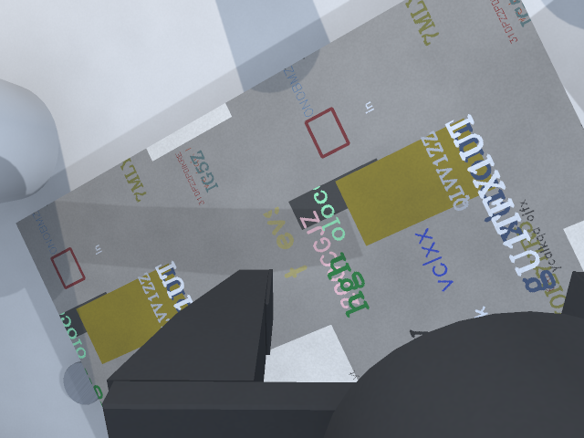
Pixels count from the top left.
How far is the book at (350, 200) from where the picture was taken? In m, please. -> About 0.170 m
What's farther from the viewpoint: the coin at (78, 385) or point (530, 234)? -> The coin at (78, 385)
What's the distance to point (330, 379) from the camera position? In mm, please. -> About 179 mm
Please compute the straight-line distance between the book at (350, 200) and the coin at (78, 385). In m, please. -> About 0.156 m
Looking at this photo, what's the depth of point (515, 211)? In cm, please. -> About 15.8 cm
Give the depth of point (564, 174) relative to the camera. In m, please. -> About 0.153 m
